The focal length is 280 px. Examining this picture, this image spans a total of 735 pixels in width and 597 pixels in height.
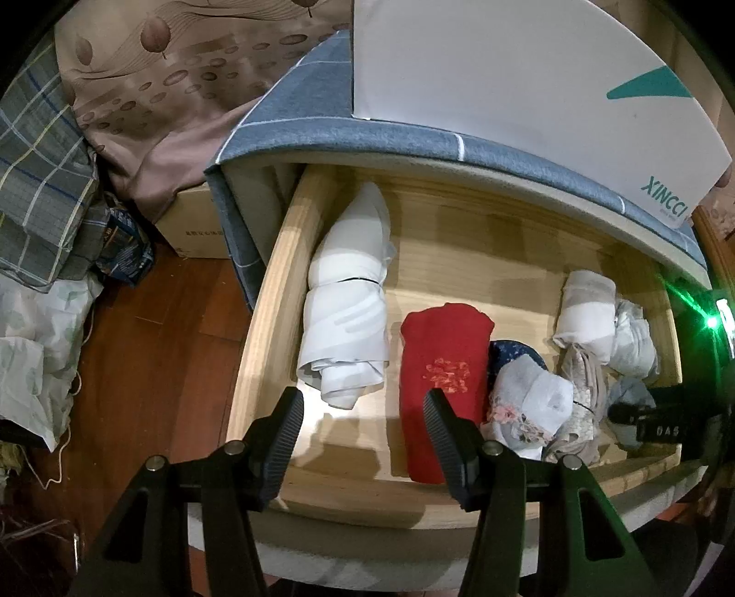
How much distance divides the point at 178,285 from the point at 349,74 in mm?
620

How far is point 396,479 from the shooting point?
18.8 centimetres

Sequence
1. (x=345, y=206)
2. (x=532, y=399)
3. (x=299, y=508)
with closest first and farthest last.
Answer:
(x=299, y=508), (x=532, y=399), (x=345, y=206)

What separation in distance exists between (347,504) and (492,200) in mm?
306

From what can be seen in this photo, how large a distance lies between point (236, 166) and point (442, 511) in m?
0.216

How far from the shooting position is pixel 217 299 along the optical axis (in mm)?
571

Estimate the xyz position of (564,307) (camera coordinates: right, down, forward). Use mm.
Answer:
(197, -8, 227)

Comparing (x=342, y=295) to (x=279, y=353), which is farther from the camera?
(x=342, y=295)

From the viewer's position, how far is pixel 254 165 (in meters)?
0.130

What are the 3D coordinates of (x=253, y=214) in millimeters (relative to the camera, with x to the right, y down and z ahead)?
(-77, -71, 180)

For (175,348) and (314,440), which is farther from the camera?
(175,348)

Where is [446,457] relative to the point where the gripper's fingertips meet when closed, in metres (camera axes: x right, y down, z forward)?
(0.028, 0.013, -0.048)

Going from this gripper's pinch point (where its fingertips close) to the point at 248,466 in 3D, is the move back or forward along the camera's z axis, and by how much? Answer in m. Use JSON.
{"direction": "back", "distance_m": 0.063}

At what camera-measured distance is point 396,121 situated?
127 millimetres

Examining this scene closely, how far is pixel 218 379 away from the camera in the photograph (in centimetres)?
50.3

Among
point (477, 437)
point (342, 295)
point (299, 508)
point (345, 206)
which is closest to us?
point (477, 437)

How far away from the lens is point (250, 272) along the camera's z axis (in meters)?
0.239

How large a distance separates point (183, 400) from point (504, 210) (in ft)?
2.107

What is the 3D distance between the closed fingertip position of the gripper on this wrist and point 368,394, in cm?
8.6

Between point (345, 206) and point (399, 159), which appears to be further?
point (345, 206)

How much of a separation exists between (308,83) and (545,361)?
0.307 metres

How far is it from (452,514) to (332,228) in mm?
215

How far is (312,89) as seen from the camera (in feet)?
0.475

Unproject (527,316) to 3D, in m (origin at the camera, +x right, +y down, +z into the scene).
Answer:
(0.159, 0.001, 0.241)

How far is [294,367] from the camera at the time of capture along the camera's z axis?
7.81 inches

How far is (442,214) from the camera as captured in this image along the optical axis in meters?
0.280

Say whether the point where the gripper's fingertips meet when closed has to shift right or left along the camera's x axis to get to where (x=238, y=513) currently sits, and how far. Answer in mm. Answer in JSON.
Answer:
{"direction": "left", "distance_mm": 28}
